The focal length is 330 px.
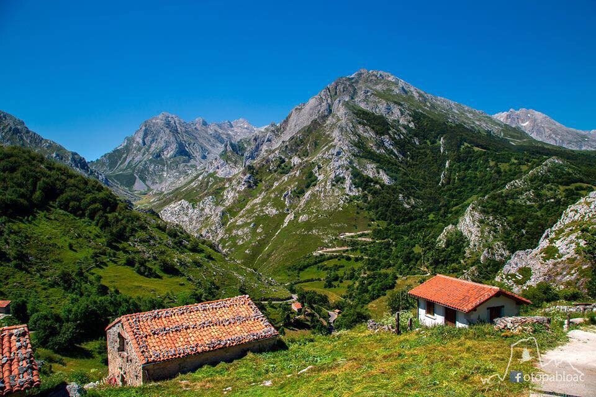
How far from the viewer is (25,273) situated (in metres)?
57.0

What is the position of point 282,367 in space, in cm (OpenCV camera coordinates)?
(-105, 1116, 2172)

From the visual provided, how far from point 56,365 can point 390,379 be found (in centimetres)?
3407

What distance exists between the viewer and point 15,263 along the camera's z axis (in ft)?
190

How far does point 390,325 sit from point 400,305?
142 feet

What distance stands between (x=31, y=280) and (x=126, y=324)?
44.3m

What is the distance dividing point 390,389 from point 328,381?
3.78 meters

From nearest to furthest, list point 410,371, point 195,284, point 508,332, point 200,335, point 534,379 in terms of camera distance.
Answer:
point 534,379, point 410,371, point 508,332, point 200,335, point 195,284

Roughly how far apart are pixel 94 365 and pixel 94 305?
11117 mm

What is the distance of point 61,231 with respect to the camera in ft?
246

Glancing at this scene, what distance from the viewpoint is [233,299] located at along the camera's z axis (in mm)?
30312

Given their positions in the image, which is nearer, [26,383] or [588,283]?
[26,383]

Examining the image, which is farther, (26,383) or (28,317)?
(28,317)

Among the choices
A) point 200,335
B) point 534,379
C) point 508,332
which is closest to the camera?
point 534,379

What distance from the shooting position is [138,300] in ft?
187

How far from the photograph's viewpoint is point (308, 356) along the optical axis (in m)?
23.6

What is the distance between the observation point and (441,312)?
96.1 ft

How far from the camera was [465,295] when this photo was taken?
2781 cm

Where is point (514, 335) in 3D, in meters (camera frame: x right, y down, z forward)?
(13.61, 8.61, 20.62)

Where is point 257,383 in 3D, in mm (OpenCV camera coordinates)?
(-2368, 10772, 19141)

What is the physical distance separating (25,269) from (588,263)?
88826 millimetres

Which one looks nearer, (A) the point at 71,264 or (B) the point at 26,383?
(B) the point at 26,383

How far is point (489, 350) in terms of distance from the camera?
18.1 metres
